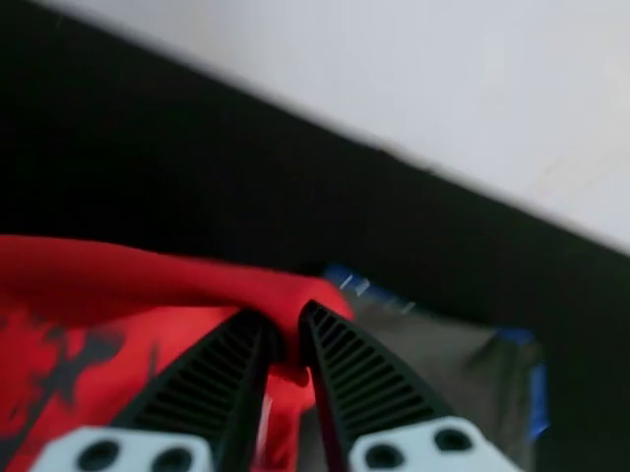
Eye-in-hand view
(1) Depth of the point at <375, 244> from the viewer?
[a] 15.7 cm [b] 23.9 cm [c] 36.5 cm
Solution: [c]
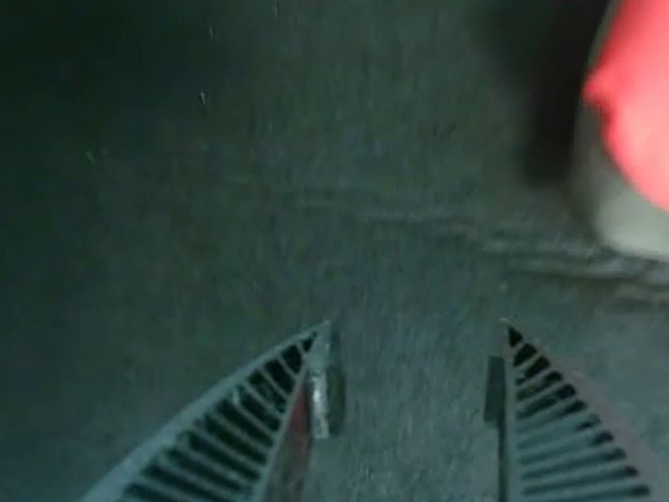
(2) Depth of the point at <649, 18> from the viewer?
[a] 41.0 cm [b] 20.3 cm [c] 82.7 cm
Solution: [b]
